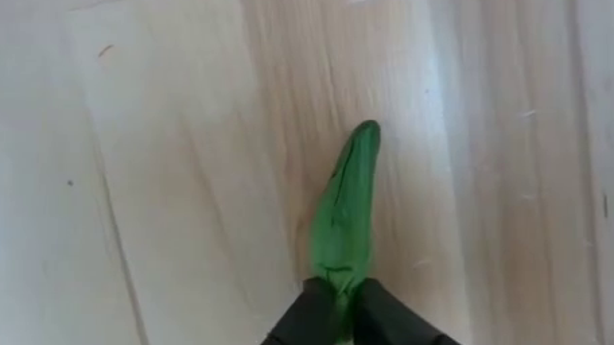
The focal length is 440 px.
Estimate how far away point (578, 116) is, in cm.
10.6
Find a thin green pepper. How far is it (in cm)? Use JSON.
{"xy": [350, 201], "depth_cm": 10.4}
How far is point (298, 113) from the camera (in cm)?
10.9
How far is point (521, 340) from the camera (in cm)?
11.6
